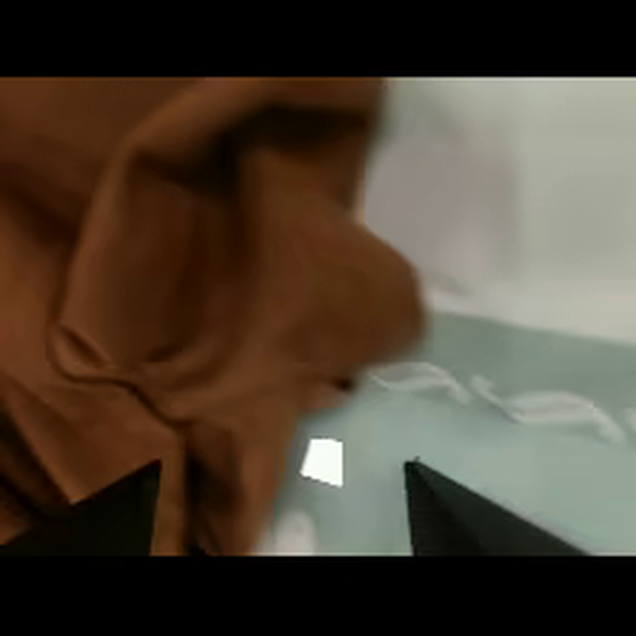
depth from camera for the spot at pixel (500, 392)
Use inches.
6.4 inches

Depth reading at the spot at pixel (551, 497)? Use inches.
6.5 inches

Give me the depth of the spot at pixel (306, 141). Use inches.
6.3 inches

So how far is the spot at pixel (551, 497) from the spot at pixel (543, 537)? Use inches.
1.0 inches

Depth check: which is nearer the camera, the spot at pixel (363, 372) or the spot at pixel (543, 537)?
the spot at pixel (543, 537)

